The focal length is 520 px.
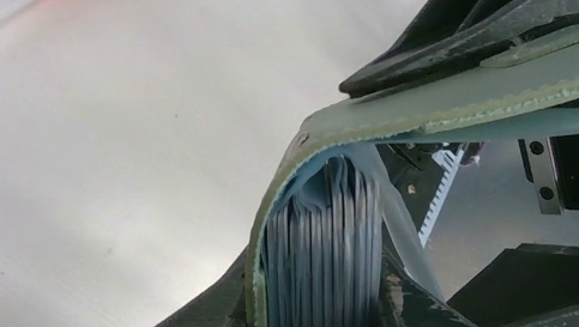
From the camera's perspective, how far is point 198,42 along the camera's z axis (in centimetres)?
51.4

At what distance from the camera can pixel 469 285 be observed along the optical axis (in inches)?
7.44

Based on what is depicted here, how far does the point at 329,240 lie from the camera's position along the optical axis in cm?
9.7

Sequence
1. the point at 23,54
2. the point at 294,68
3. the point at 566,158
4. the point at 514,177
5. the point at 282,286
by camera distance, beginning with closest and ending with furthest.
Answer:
1. the point at 282,286
2. the point at 566,158
3. the point at 23,54
4. the point at 294,68
5. the point at 514,177

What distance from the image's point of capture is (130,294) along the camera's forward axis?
1.380ft

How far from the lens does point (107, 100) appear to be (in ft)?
1.49

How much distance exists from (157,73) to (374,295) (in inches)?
16.55

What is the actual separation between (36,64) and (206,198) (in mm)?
176

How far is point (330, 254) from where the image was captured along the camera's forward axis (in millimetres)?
96

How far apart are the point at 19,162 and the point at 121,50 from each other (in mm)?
131

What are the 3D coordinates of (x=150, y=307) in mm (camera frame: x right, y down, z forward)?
(-112, 117, 426)

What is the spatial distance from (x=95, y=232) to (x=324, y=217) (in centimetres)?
36.3

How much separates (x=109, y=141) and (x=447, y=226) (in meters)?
0.40

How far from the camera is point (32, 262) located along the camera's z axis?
0.39 meters

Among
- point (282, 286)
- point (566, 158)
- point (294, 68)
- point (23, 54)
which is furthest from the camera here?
point (294, 68)

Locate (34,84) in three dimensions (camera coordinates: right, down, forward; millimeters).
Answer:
(-203, -63, 428)

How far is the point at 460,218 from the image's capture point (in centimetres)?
63.6

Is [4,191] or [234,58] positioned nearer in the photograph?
[4,191]

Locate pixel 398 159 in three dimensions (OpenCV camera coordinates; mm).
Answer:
(129, -4, 605)

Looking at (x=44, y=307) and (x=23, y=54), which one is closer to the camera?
(x=44, y=307)

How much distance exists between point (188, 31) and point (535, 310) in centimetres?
43.1

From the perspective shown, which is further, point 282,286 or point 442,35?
point 442,35

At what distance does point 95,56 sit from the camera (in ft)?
1.50
